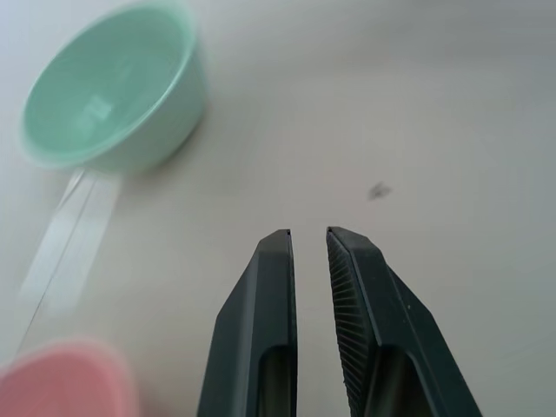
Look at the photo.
Prompt: Point to the green bowl.
Response: (113, 86)

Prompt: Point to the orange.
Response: Orange not found.

